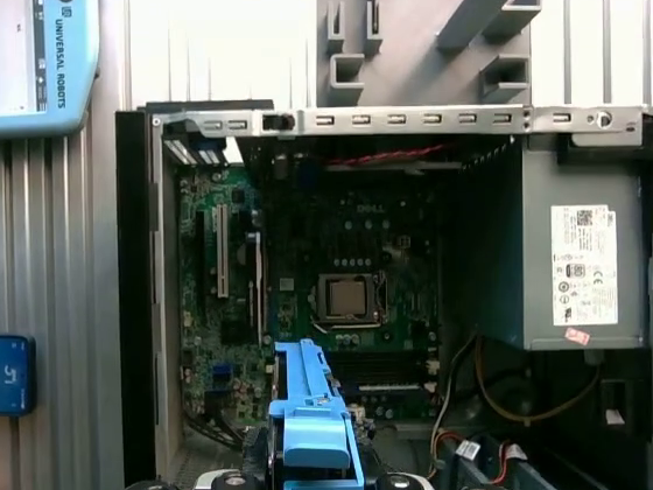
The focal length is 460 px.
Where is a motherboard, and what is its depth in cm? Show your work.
Position in the image: (328, 259)
Edges: (182, 295), (438, 292)
Size in the image = √((438 - 182)² + (295 - 292)²) = 256 px
Physical size ≈ 24.2 cm
Distance from the camera = focal length × physical size / size in the image = 460 × 24.2 / 256 = 43.5 cm
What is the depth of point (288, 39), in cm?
44.9
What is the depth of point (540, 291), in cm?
29.7
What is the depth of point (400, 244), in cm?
42.8
